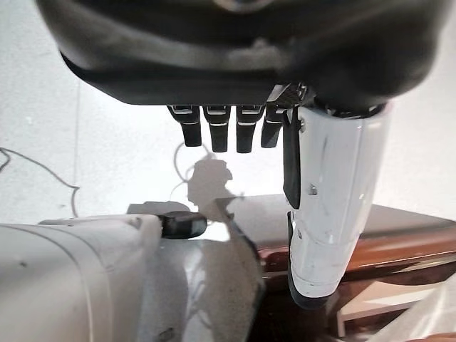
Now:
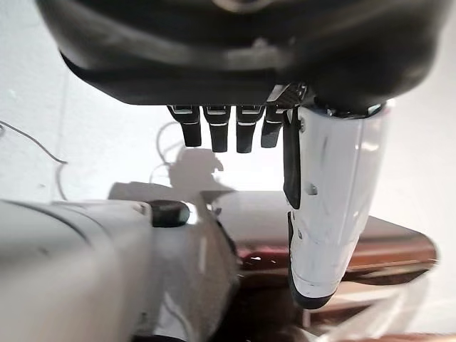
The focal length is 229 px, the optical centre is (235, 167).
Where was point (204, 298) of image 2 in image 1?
[229, 310]
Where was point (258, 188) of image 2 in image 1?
[273, 191]
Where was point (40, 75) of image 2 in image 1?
[53, 101]
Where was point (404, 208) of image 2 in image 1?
[430, 200]
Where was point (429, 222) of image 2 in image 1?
out of view
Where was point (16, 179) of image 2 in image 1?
[36, 202]
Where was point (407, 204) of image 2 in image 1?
[433, 196]
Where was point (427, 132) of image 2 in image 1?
[445, 119]
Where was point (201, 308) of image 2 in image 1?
[226, 320]
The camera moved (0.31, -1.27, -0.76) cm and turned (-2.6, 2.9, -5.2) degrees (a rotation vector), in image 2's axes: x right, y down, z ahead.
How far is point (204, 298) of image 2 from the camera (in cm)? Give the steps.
Match in image 1: (229, 310)
Lens distortion: small
Without the rotation = (229, 310) rotated by (2.6, -2.9, 5.2) degrees = (206, 295)
Disparity in y = 295 − 298 = -3 px, too small to triangulate
Depth by eye ≈ 55.8 cm
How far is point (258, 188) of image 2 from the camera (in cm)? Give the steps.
Match in image 1: (273, 191)
Lens distortion: small
Without the rotation = (273, 191) rotated by (2.6, -2.9, 5.2) degrees = (259, 183)
Disparity in y = 183 − 188 = -5 px, too small to triangulate
Depth by eye ≈ 61.5 cm
